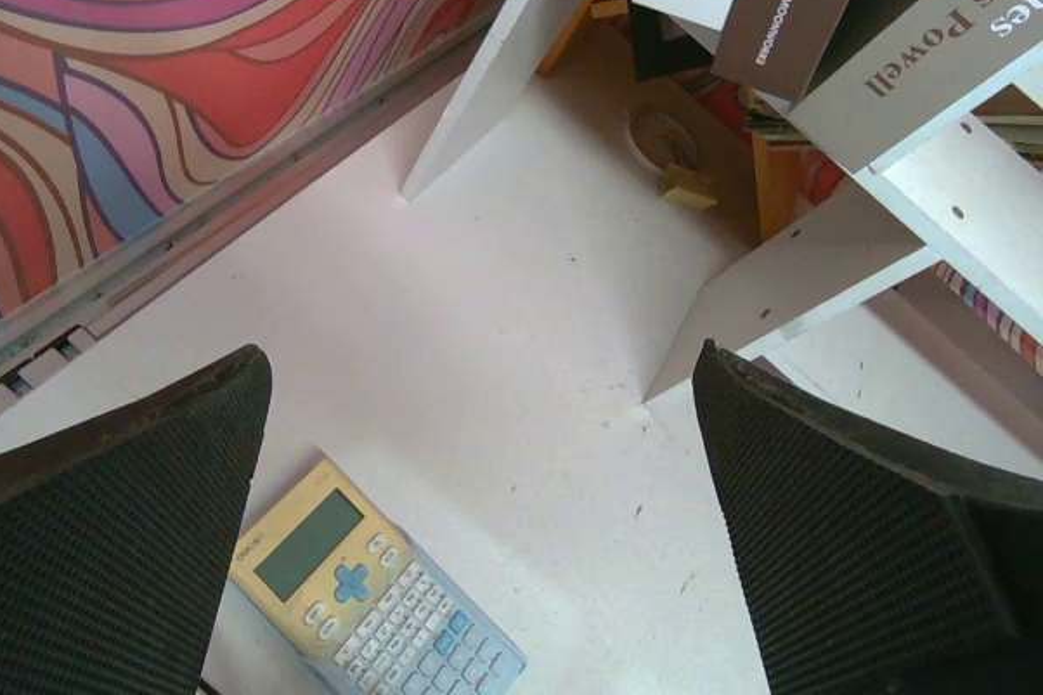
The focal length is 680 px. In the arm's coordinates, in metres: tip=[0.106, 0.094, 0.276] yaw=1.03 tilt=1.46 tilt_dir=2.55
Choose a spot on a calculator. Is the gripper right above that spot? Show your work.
Calculator: pixel (352, 591)
Going straight down, the gripper lands at: (268, 561)
Error right in the image ~ 0.045 m
Error up in the image ~ -0.011 m
Image right, in the arm's axes = (cos(yaw), sin(yaw)) = (cos(1.03), sin(1.03)) = (0.515, 0.857)
Image up, in the arm's axes = (-sin(yaw), cos(yaw)) = (-0.857, 0.515)
Move = error right * image right + error up * image up = 0.045 * (0.515, 0.857) + (-0.011) * (-0.857, 0.515) = (0.033, 0.033) m
New position = tip + move = (0.106, 0.094) + (0.033, 0.033) = (0.139, 0.127) m
Length of the move = sqrt(0.033**2 + 0.033**2) = 0.047 m
Lined up (within 0.02 m)? 0.047 >= 0.02, so no
